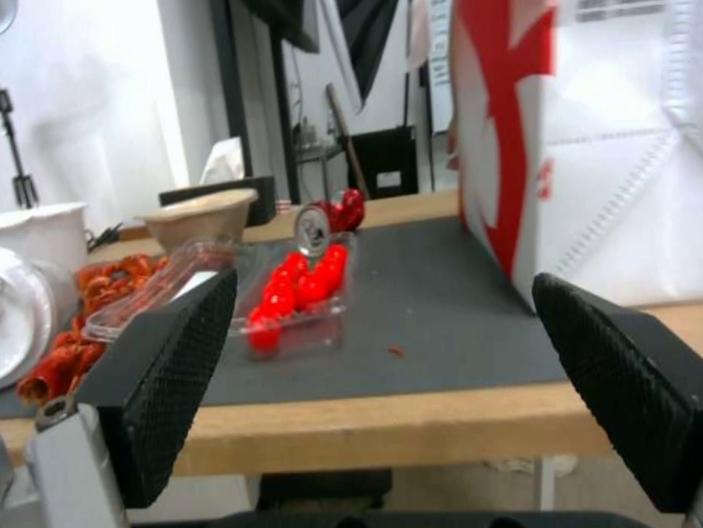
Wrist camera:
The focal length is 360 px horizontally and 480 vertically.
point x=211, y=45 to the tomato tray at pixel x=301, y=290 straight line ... 859 mm
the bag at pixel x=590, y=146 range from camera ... 242 mm
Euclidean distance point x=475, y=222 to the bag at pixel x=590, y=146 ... 167 mm
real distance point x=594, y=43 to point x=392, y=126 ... 2603 mm
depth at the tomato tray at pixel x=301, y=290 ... 316 mm
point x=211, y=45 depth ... 962 mm
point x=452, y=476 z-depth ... 1165 mm
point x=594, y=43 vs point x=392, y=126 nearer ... Point x=594, y=43
